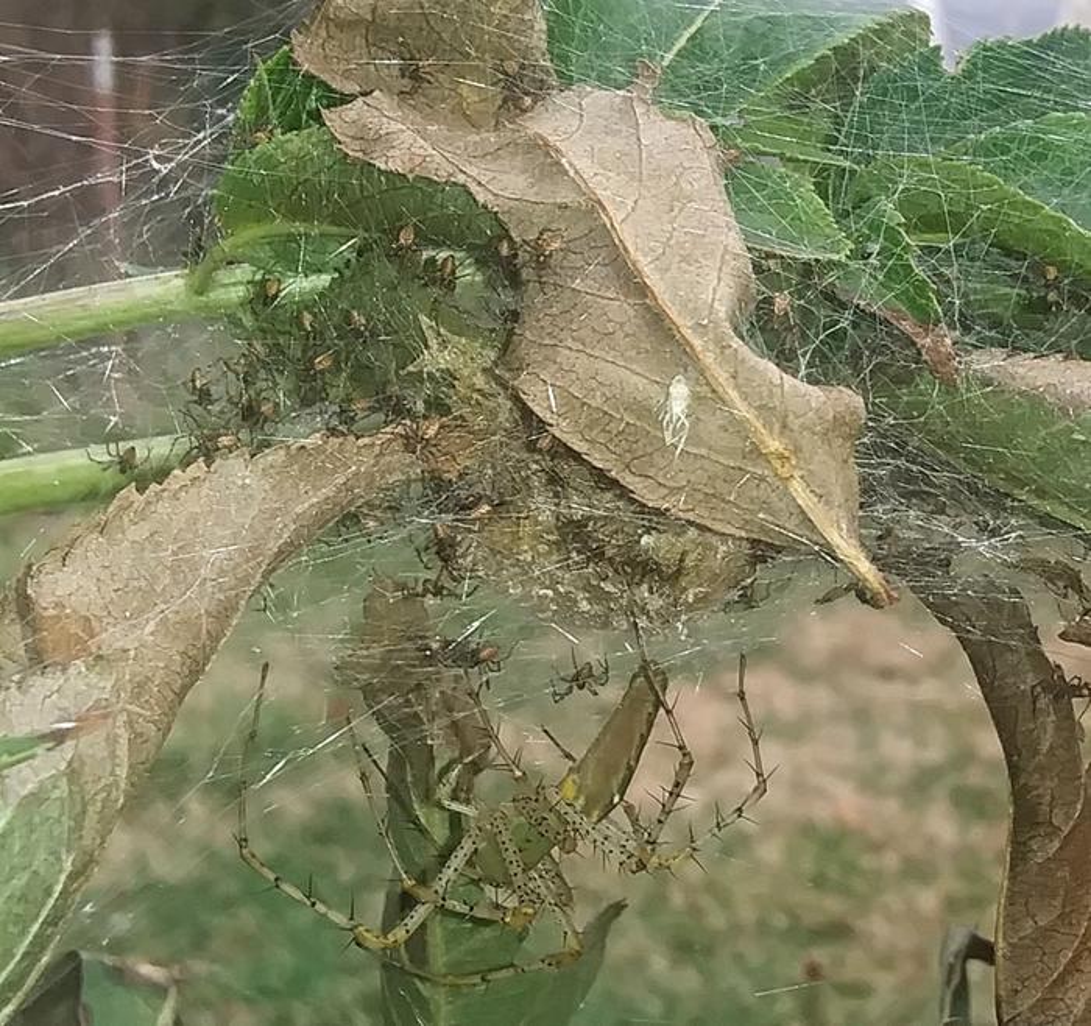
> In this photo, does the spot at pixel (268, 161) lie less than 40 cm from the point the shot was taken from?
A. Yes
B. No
A.
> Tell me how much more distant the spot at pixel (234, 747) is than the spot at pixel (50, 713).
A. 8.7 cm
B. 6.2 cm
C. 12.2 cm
A.
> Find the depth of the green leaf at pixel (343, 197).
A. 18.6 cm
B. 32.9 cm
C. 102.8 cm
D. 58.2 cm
A.
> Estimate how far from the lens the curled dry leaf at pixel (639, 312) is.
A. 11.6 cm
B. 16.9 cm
B.
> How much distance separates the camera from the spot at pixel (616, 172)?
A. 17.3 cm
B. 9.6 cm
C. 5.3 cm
A.
